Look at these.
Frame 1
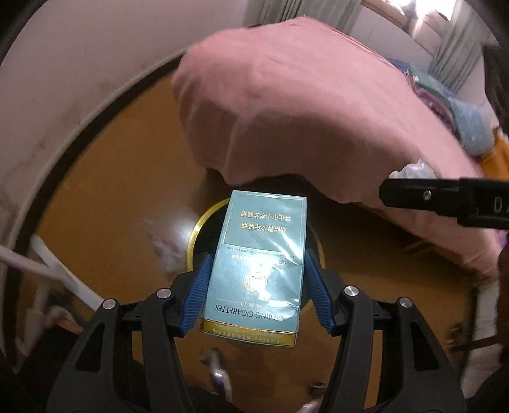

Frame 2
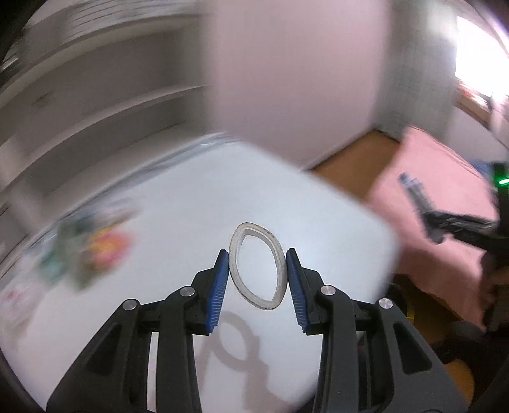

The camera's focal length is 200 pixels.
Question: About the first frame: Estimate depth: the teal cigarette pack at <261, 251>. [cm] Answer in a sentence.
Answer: The distance from the camera to the teal cigarette pack at <261, 251> is 11.2 centimeters.

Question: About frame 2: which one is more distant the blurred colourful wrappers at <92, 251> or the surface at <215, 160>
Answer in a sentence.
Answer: Between the blurred colourful wrappers at <92, 251> and the surface at <215, 160>, the one lying at greater depth is the surface at <215, 160>.

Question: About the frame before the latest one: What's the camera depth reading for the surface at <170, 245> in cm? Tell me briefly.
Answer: The depth of the surface at <170, 245> is 52.1 centimeters.

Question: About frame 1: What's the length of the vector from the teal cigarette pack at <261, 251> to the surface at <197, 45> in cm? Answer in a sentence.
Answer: The teal cigarette pack at <261, 251> and the surface at <197, 45> are 45.9 centimeters apart.

